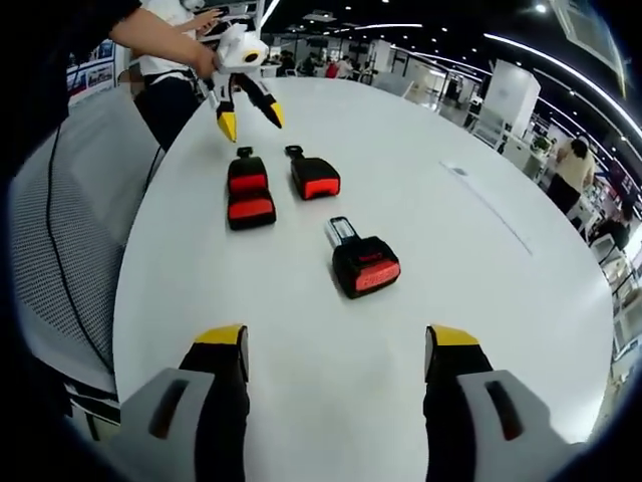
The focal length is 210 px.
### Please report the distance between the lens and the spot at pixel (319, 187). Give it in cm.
26.0 cm

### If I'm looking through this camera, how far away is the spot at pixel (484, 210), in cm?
33.9 cm

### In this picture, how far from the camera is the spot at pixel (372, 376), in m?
0.135 m

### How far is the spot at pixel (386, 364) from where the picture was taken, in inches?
5.6 in

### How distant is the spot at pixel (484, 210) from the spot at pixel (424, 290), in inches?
11.0 in

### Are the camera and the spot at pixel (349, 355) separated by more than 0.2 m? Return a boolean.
false

